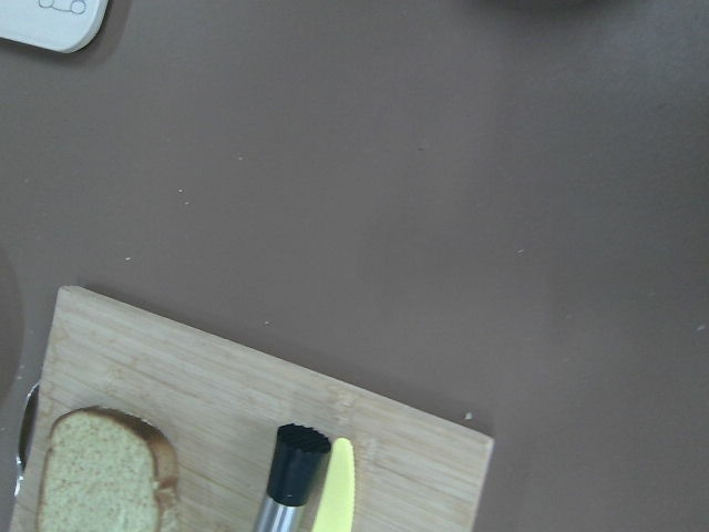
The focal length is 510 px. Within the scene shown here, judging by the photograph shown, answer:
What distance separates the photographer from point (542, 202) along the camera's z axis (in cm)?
28.3

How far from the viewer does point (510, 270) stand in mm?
288

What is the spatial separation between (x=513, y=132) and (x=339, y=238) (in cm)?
12.2

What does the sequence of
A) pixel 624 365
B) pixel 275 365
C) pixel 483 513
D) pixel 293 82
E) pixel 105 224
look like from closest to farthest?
pixel 624 365 → pixel 483 513 → pixel 275 365 → pixel 293 82 → pixel 105 224

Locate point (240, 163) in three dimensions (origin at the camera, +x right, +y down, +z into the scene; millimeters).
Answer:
(-81, -71, 359)

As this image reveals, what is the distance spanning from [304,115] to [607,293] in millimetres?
215

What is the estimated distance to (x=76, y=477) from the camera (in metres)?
0.35

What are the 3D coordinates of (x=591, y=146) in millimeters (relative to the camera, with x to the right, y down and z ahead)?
(127, -63, 276)

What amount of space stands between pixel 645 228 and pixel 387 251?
0.460 ft

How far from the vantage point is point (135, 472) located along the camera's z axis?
1.095ft

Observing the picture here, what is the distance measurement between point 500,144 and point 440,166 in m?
0.04

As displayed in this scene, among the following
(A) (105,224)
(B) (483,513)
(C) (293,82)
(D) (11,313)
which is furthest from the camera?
(D) (11,313)

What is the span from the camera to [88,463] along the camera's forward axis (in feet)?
1.15

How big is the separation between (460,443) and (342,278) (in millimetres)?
119

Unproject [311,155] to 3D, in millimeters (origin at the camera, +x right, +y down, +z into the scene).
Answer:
(-29, -72, 339)

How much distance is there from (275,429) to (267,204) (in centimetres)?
14.7

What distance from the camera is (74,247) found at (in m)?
0.41

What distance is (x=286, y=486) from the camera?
28.3 centimetres

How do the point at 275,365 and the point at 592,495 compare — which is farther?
the point at 275,365

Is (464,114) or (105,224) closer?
(464,114)

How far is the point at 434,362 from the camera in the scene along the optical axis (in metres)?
0.30

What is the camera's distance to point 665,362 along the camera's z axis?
10.13 inches

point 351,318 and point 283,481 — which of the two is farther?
point 351,318
